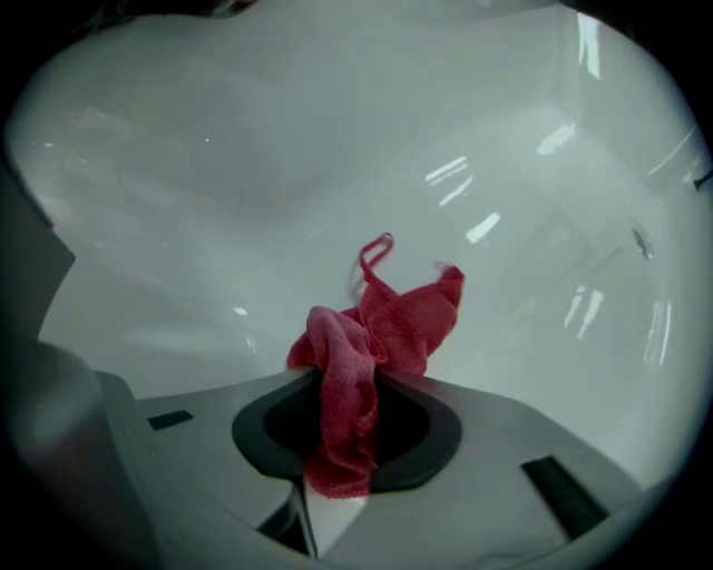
<question>Range to the spot at (344, 418)? Reply in plain English.</question>
<answer>The depth is 79 millimetres.</answer>
<question>Is the spot at (344, 363) less than 40 millimetres from the camera?</question>
<answer>No.</answer>
<question>What is the distance between the spot at (344, 418) and the spot at (285, 379), measured point to point? Reply in plain English.</question>
<answer>Looks like 40 millimetres.</answer>
<question>Determine whether the spot at (272, 387) is located at a distance greater than 40 millimetres from the camera.</question>
<answer>Yes.</answer>
<question>Which sits further from the lens, the spot at (404, 394) or the spot at (312, 361)? Reply in plain English.</question>
<answer>The spot at (312, 361) is the more distant one.</answer>
<question>Tell me how far into the scene the spot at (389, 382) sits, measured from the camera. Reply in plain English.</question>
<answer>82 millimetres from the camera.</answer>
<question>Let me know the depth of the spot at (285, 379). Reply in plain English.</question>
<answer>77 millimetres or so.</answer>
<question>How far do you reckon the spot at (389, 382) is from the spot at (312, 361)? Reply in plain English.</question>
<answer>Somewhere around 50 millimetres.</answer>
